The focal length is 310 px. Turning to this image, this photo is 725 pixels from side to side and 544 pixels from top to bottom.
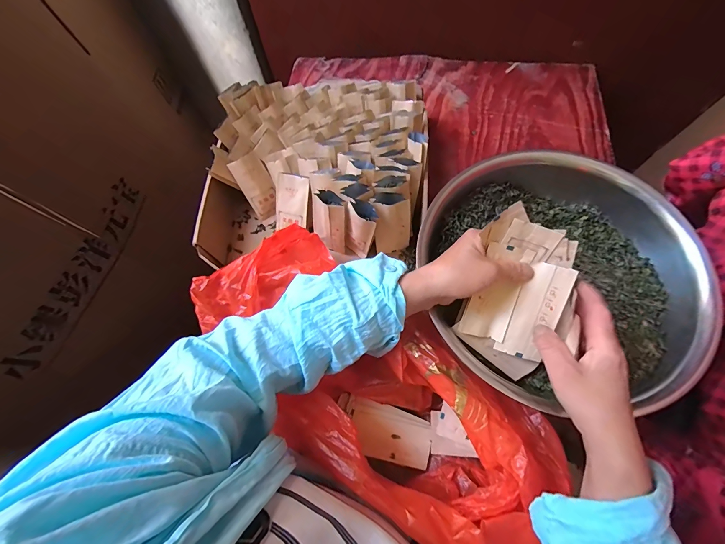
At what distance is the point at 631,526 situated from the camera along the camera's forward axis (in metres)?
0.242

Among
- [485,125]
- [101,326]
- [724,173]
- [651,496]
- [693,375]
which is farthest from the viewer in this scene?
[101,326]

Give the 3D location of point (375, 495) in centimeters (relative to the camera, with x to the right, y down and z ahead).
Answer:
(1.3, 21.8, 30.5)

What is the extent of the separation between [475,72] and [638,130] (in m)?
0.390

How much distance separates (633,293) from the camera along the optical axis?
0.407 m

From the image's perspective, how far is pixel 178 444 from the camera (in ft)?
0.736

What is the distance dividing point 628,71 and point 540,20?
196 millimetres

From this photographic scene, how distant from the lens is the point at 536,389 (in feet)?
1.270

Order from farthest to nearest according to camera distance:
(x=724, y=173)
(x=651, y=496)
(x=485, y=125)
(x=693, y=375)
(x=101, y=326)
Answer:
(x=101, y=326) → (x=485, y=125) → (x=724, y=173) → (x=693, y=375) → (x=651, y=496)

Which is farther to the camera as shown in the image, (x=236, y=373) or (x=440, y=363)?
(x=440, y=363)

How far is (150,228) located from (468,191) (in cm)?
68.5

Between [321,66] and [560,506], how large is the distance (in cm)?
78.4

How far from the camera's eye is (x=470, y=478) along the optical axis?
402 millimetres

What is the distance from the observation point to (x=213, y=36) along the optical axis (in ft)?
2.257

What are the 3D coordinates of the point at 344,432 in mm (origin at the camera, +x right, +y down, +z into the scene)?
(-20, 174, 340)

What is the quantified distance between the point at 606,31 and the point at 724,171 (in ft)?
1.140

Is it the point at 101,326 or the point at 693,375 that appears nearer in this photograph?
the point at 693,375

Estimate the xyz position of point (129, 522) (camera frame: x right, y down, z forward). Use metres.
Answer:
(-0.128, 0.138, 0.172)

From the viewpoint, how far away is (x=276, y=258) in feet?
1.364

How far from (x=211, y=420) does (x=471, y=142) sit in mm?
571

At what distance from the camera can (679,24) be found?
53.9 centimetres

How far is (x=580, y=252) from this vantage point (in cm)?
45.2

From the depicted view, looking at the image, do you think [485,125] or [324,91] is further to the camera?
[485,125]
